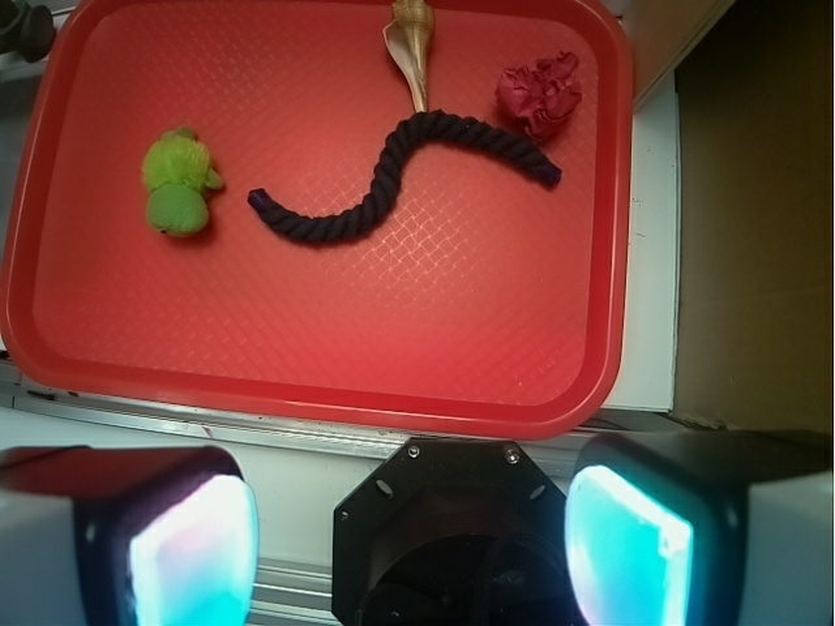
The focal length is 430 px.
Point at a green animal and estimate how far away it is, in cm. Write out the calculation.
Position in the image: (178, 175)
Opposite edges: (144, 186), (221, 178)
Size in the image = √((221 - 144)² + (186 - 178)²) = 77 px
Real size ≈ 4.6 cm
Distance = focal length × real size / size in the image = 430 × 4.6 / 77 = 25.7 cm
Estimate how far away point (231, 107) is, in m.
0.291
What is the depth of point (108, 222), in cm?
28.9
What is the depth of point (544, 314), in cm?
27.5
